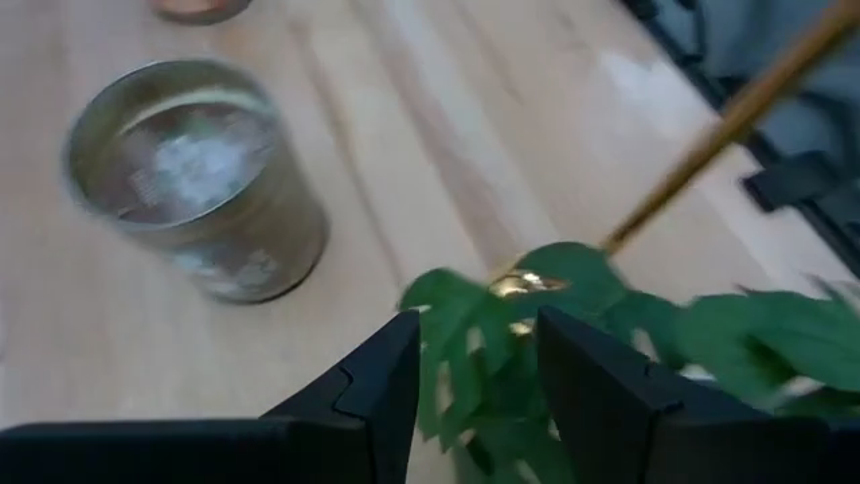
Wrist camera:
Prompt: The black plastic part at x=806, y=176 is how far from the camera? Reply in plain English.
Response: Looks like 25.9 centimetres.

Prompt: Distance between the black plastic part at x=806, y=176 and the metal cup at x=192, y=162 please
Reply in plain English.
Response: My estimate is 33.2 centimetres.

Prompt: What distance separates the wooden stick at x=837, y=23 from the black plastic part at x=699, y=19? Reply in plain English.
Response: About 28.8 centimetres.

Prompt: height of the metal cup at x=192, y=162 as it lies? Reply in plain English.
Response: I'd say 8.7 centimetres.

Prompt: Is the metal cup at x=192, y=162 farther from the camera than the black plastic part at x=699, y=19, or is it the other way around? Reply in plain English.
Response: I'd go with the black plastic part.

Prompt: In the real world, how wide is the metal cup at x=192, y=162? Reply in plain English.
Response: It measures about 7.4 centimetres.

